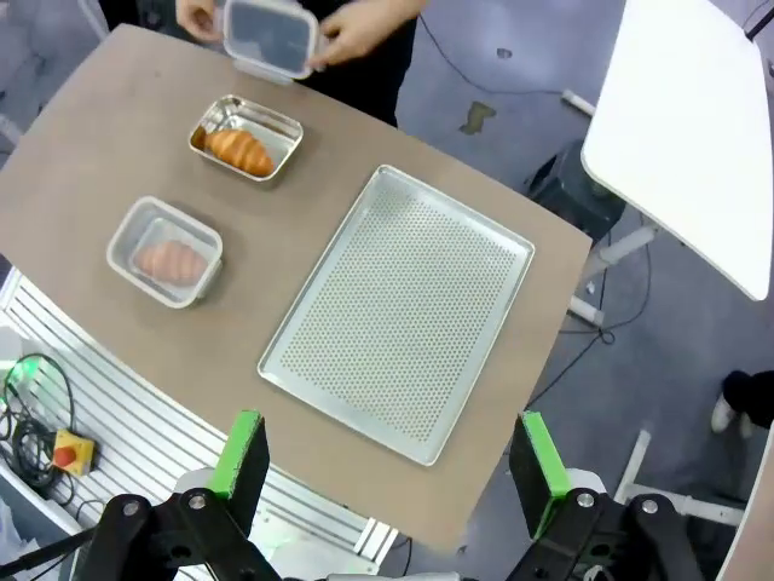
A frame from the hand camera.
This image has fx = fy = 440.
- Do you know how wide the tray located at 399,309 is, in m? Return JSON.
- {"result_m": 0.306}
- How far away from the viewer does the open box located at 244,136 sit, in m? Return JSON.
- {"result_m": 0.686}
